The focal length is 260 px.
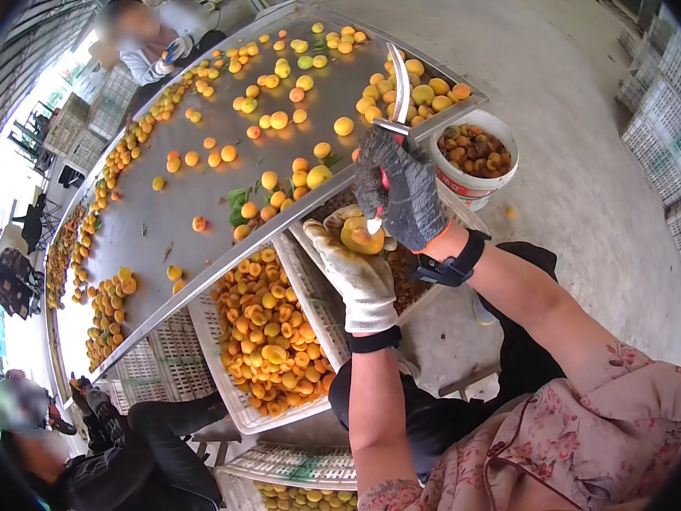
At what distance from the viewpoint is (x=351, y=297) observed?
287 mm

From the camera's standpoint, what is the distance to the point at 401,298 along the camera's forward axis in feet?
2.449

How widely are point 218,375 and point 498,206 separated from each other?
3.360ft

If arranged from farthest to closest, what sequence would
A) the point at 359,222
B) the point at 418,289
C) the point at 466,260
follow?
the point at 418,289
the point at 359,222
the point at 466,260

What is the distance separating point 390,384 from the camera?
0.298 meters

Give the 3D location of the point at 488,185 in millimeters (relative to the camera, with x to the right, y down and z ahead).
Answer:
(388, -180, 589)

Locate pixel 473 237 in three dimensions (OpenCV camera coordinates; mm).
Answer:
(133, -17, 239)

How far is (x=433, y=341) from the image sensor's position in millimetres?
739

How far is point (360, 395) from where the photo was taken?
0.940ft

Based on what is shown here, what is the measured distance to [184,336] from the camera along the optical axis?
2.753 feet

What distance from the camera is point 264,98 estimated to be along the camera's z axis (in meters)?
0.659

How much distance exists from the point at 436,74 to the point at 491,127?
0.929 feet

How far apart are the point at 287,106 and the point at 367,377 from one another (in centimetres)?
70.5

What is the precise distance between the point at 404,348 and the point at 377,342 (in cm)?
53.9

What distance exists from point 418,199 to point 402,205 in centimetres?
1.6

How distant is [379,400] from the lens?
0.286 m

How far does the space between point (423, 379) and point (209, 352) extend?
2.091ft

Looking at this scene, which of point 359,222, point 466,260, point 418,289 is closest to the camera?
point 466,260

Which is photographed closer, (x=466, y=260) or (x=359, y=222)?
(x=466, y=260)

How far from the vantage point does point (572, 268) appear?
647 mm

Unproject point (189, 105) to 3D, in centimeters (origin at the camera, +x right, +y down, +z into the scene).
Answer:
(-59.6, -57.5, 77.0)

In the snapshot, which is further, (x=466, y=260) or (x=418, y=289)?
(x=418, y=289)
